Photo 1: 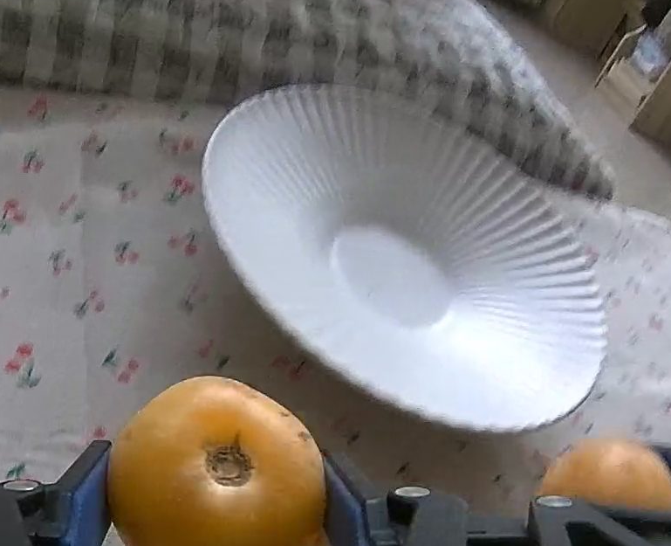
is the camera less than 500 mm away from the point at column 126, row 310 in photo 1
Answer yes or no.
yes

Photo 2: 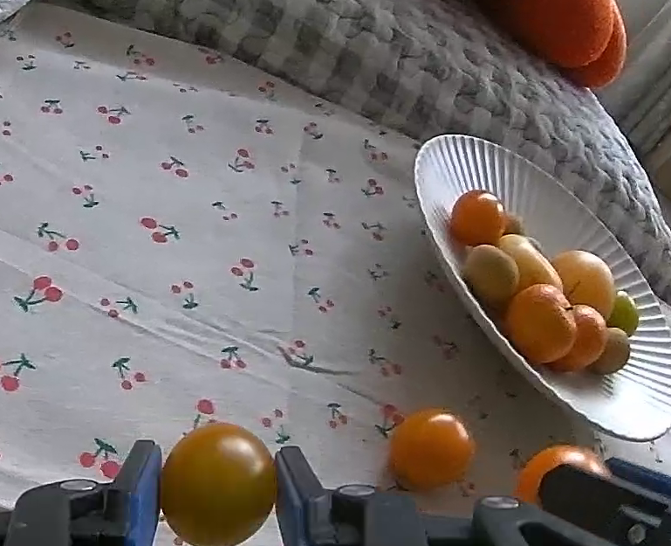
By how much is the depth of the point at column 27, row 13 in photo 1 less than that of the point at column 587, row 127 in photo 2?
219 mm

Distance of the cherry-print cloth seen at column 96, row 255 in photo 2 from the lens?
approximately 246 mm

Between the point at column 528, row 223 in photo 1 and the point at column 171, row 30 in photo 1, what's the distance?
approximately 227 mm

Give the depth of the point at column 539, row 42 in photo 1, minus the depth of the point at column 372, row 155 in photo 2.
1720 mm

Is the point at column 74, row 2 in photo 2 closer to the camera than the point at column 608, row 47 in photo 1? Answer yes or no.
yes

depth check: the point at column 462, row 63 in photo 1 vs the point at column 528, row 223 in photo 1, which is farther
the point at column 462, row 63 in photo 1

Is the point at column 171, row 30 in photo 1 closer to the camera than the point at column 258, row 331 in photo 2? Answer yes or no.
no

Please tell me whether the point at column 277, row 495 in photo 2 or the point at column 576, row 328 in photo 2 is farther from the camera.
the point at column 576, row 328 in photo 2

